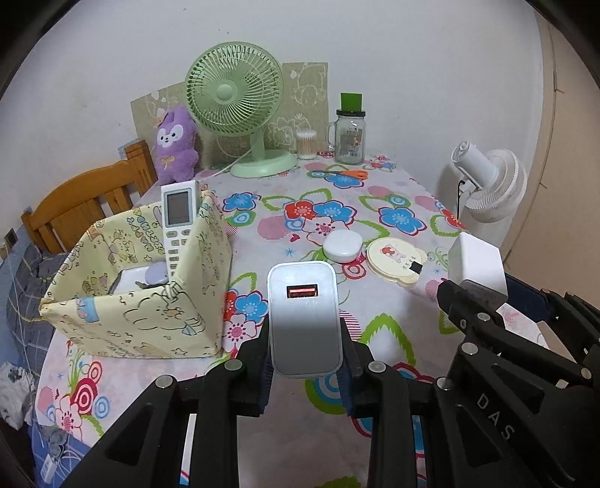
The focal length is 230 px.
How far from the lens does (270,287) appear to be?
0.092m

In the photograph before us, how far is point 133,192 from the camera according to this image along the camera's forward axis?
617 millimetres

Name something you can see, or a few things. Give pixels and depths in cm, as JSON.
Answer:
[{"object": "round lid", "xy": [394, 260], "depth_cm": 26.5}, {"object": "white round case", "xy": [342, 246], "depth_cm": 27.7}, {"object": "remote", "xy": [180, 225], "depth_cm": 22.1}, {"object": "yellow fabric box", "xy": [149, 300], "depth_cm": 12.7}]

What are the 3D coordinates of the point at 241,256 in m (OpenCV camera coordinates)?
(-0.080, -0.008, 0.299)

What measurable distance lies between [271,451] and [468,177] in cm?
82.6

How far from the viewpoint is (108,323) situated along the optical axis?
129 mm

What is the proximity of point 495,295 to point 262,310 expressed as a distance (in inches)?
8.22

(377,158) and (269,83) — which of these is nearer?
(269,83)

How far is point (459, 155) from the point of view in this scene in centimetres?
54.2

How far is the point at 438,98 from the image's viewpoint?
1.709ft

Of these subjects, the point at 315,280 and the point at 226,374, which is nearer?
the point at 226,374

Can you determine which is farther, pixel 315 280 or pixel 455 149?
pixel 455 149

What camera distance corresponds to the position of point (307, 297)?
0.090 metres

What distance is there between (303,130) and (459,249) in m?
0.611

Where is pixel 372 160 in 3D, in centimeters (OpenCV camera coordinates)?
(19.2, -27.7, 56.6)

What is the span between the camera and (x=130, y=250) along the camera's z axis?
0.254 meters

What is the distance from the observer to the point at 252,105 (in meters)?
0.361
